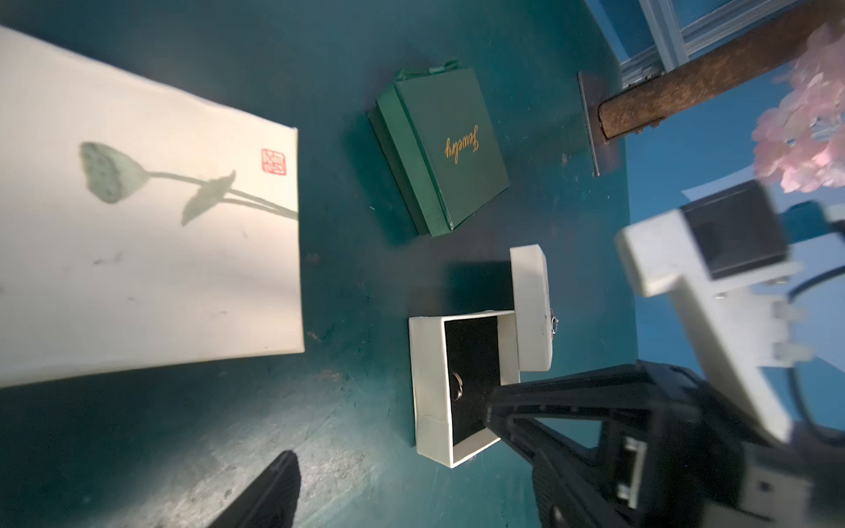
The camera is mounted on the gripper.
Measured left/right from the fingertips, the green jewellery box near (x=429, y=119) sits 7 millimetres to the right.
Ignoring sideways offset, the green jewellery box is ahead of the fingertips along the gripper's pointing direction by 135 millimetres.
